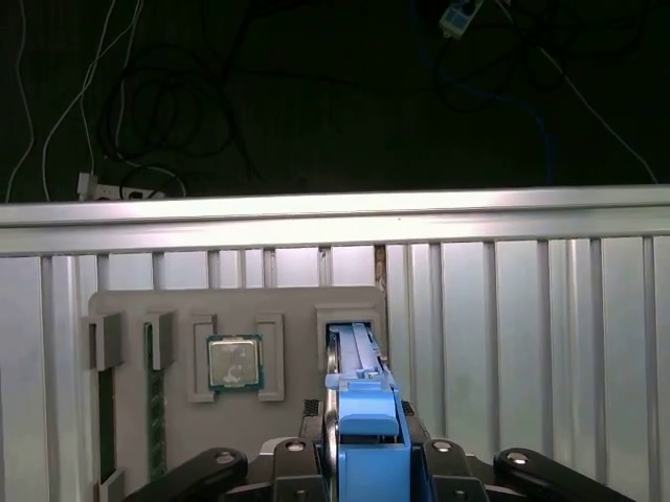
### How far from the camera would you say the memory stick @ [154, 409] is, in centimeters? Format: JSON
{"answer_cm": 27}

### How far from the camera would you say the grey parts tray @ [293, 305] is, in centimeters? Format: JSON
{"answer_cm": 29}

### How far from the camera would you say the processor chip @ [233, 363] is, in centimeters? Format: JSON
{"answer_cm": 28}

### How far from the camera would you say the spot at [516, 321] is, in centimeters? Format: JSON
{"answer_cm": 30}

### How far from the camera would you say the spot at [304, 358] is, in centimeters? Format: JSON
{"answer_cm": 29}

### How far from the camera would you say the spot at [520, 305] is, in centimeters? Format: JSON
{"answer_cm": 30}

